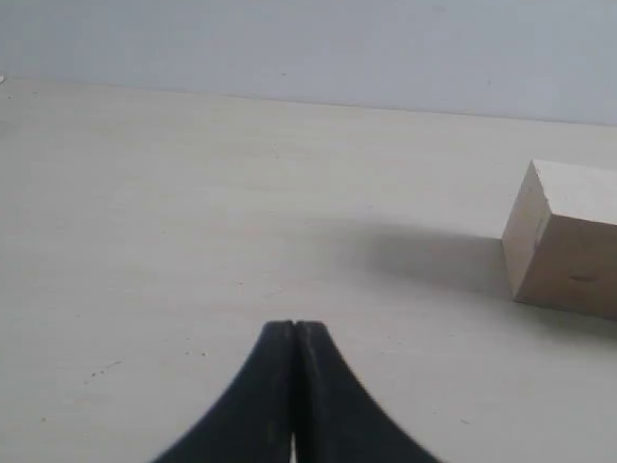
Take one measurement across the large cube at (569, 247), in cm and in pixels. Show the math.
Real size ≈ 10.8 cm
Opposite edges: (569, 164), (569, 310)
Apparent size = 310 - 164 = 146 px
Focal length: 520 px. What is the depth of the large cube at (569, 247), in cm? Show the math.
Distance = focal length × real size / apparent size = 520 × 10.8 / 146 = 38.5 cm
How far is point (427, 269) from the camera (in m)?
0.412
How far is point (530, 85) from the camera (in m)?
0.637
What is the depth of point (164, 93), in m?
0.651
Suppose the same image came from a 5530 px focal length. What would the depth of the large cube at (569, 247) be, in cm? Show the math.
Distance = focal length × real size / apparent size = 5530 × 10.8 / 146 = 409.1 cm
